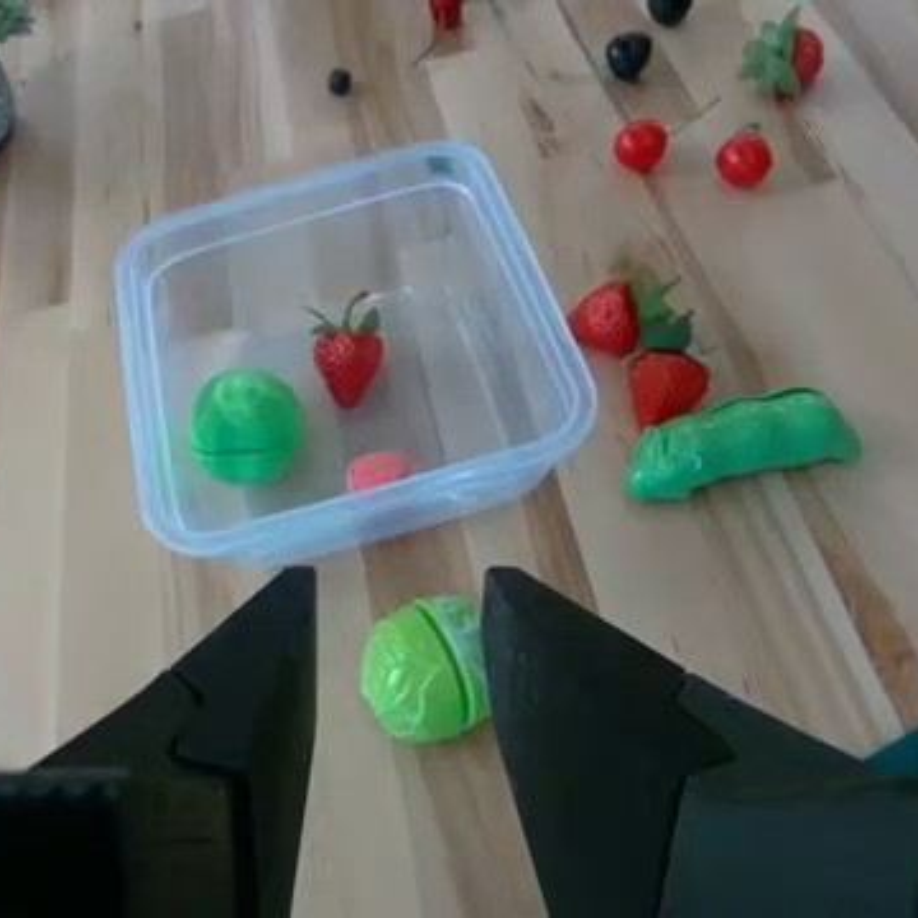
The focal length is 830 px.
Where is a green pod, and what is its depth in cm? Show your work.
Pixel: (773, 432)
Opposite edges: (630, 465), (844, 419)
Apparent span = √((844 − 630)² + (465 − 419)²) = 219 px
Actual span ≈ 8.4 cm
Depth = focal length × actual span ÷ apparent span = 830 × 8.4 ÷ 219 = 31.8 cm
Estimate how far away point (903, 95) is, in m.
0.439
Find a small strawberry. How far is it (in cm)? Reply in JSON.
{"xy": [784, 52], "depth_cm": 44.0}
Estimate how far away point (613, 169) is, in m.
0.446
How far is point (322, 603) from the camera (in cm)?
34.7
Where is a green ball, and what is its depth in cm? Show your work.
Pixel: (246, 409)
Opposite edges: (247, 371), (247, 483)
Apparent span = 483 − 371 = 112 px
Actual span ≈ 4.8 cm
Depth = focal length × actual span ÷ apparent span = 830 × 4.8 ÷ 112 = 35.6 cm
